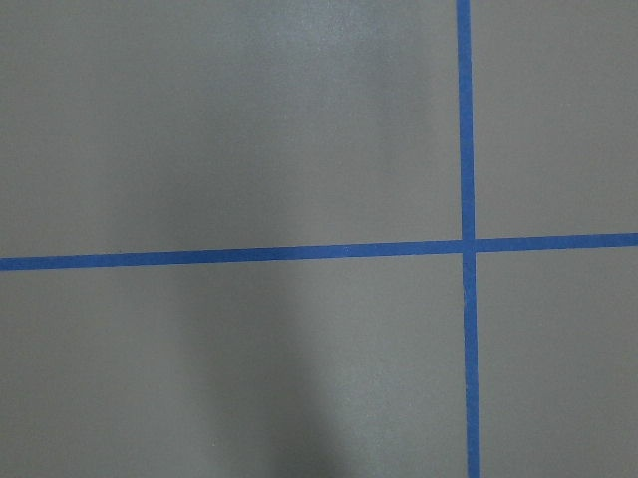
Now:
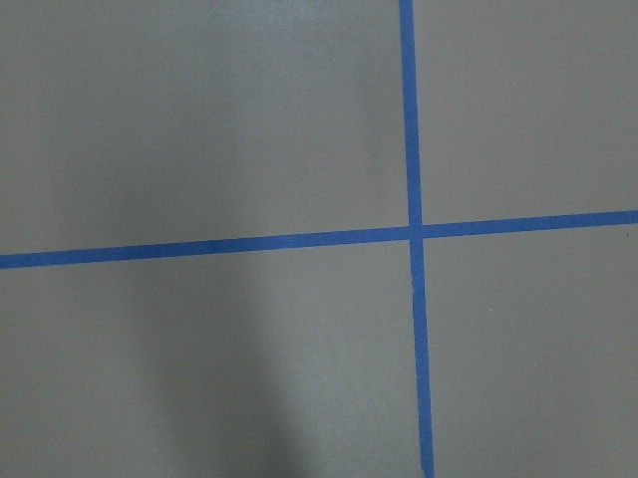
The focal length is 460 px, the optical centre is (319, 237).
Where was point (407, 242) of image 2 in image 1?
[459, 255]
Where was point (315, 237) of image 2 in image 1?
[370, 248]
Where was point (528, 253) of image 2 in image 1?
[580, 269]
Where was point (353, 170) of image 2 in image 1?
[408, 185]
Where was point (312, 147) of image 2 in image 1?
[370, 162]
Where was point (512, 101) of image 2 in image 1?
[568, 120]
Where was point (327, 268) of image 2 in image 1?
[381, 278]
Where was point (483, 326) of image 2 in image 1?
[533, 339]
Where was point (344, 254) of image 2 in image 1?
[397, 265]
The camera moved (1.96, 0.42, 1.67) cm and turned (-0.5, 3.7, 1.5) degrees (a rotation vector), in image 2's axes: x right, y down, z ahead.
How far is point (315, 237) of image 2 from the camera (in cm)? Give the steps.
In image 1: (370, 248)
Lens distortion: small
With the camera's turn undone = (370, 248) rotated by (0.5, -3.7, -1.5) degrees = (340, 243)
Shift in x = 340 − 315 = 25 px
Pixels from centre = 340 − 319 = 21 px
Depth = (focal length × move right − pixels from centre × move ahead) / shift = (460 × 1.96 − 21 × 1.67) / 25 = (901.6 − 35.07) / 25 = 866.53 / 25 = 34.7 cm
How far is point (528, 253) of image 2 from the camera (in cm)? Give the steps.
In image 1: (580, 269)
Lens distortion: small
With the camera's turn undone = (580, 269) rotated by (0.5, -3.7, -1.5) degrees = (543, 258)
Shift in x = 543 − 528 = 15 px
Pixels from centre = 543 − 319 = 224 px
Depth = (focal length × move right − pixels from centre × move ahead) / shift = (460 × 1.96 − 224 × 1.67) / 15 = (901.6 − 374.08) / 15 = 527.52 / 15 = 35.2 cm
